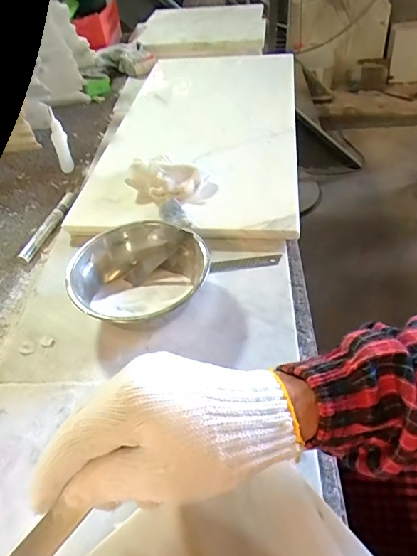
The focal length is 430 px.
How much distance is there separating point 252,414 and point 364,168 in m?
2.258

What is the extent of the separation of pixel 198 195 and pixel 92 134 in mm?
362

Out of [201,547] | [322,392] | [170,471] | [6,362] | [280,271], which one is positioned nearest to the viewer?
[170,471]

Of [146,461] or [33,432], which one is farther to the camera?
[33,432]

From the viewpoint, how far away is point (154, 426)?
8.22 inches

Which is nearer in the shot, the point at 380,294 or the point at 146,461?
the point at 146,461

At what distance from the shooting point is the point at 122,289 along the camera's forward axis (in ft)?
1.613

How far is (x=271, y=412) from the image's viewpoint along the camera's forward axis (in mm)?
220

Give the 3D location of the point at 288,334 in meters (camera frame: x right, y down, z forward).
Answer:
(0.082, 0.058, 0.436)

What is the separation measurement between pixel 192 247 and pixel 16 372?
0.227 m

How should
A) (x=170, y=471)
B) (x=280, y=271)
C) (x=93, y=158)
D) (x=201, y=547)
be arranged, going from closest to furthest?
1. (x=170, y=471)
2. (x=201, y=547)
3. (x=280, y=271)
4. (x=93, y=158)

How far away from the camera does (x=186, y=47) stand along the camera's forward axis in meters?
1.063

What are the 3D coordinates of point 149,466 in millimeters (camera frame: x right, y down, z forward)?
(-29, 93, 210)

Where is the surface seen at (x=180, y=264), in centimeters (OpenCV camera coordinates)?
(-3.4, -1.7, 51.1)

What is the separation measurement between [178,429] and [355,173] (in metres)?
2.124

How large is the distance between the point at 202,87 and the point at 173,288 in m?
0.619

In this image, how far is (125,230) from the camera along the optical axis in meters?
0.503

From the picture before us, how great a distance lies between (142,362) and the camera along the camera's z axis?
243 mm

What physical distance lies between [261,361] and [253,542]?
0.565 feet

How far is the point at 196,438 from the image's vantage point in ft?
0.680

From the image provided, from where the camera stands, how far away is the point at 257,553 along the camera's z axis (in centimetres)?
27.7

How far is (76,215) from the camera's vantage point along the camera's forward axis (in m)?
0.595

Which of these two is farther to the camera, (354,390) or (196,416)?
(354,390)
